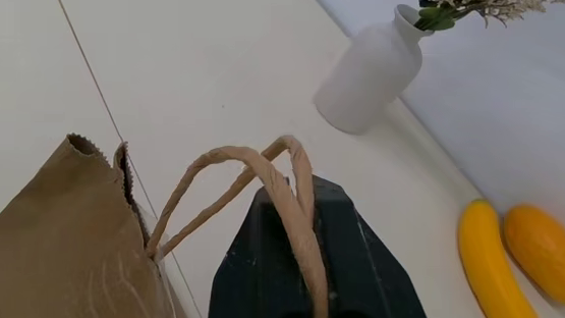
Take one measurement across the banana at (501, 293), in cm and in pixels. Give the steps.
True span ≈ 4.1 cm
Edges: (480, 303), (518, 286)
Span in the image = √((518 − 480)² + (303 − 286)²) = 42 px
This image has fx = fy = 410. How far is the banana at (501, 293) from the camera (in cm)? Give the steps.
Depth = focal length × true span / span in the image = 410 × 4.1 / 42 = 40.0 cm
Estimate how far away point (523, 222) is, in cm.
47.1
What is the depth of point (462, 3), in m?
0.35
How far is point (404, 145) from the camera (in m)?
0.54
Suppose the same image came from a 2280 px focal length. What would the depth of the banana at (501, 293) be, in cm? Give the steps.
Depth = focal length × true span / span in the image = 2280 × 4.1 / 42 = 222.6 cm
